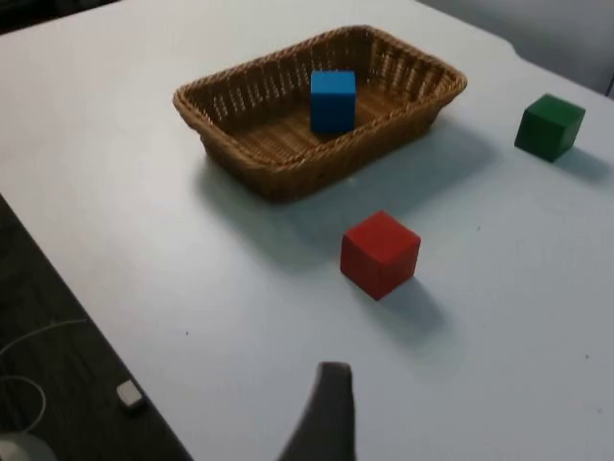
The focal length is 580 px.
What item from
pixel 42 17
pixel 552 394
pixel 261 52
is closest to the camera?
pixel 552 394

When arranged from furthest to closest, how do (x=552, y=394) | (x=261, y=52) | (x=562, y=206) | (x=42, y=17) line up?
1. (x=42, y=17)
2. (x=261, y=52)
3. (x=562, y=206)
4. (x=552, y=394)

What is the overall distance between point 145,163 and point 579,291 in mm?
463

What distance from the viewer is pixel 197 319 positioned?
0.503m

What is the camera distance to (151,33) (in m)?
0.879

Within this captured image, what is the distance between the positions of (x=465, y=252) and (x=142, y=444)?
94.2cm

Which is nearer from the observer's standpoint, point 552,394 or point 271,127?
point 552,394

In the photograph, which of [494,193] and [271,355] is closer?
[271,355]

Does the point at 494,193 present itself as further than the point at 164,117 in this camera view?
No

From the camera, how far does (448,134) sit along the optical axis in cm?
70.3

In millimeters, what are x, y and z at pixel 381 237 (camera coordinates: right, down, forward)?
(65, -8, 503)

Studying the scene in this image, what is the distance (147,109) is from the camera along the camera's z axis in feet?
2.407

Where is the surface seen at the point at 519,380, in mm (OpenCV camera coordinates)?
(168, 105, 464)

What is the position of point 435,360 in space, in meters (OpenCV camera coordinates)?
(0.105, 0.092, 0.476)

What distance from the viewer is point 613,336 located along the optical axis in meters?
0.495

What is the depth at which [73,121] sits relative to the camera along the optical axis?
2.334 feet

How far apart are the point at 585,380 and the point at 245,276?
29.7cm

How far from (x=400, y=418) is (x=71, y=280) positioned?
1.027ft

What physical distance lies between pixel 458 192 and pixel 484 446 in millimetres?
287

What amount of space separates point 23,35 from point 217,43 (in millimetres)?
288

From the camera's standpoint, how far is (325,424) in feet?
0.296

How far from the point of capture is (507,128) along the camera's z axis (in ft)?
2.338

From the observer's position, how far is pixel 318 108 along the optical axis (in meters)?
0.658
